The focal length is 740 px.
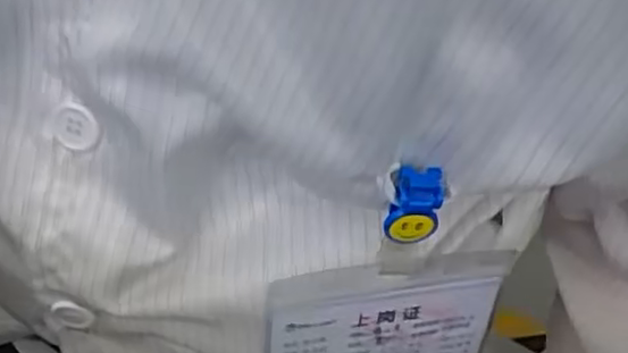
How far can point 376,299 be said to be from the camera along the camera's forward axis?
0.295m

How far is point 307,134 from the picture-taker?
0.799ft

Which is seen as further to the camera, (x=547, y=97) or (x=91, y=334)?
(x=91, y=334)

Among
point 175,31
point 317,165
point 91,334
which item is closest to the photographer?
point 175,31

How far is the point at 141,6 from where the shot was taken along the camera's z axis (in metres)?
0.226

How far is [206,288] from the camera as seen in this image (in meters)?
0.293

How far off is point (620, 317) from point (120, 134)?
0.261 m

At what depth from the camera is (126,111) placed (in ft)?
0.820

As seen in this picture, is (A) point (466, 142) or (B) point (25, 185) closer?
(A) point (466, 142)

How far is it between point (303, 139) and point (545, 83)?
0.253 ft

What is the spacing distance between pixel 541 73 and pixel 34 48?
179 mm

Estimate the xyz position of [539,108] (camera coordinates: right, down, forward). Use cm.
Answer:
(7.0, -2.1, 23.4)

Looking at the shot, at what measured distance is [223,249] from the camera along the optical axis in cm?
29.7

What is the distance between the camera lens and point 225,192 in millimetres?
297

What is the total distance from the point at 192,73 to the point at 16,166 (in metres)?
0.103

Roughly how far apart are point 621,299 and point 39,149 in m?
0.285

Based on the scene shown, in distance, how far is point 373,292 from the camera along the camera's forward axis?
292 mm

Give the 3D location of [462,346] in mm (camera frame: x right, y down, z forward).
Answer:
(63, 73, 324)

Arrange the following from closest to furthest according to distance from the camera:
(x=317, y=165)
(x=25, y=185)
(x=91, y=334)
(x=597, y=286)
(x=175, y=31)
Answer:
1. (x=175, y=31)
2. (x=317, y=165)
3. (x=25, y=185)
4. (x=91, y=334)
5. (x=597, y=286)

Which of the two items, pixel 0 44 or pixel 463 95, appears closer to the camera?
pixel 463 95

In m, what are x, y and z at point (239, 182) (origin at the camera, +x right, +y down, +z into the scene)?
(-0.031, 0.002, 0.297)

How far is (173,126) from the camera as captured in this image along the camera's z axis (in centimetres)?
25.0

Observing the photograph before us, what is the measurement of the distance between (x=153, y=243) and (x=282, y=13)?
113 mm
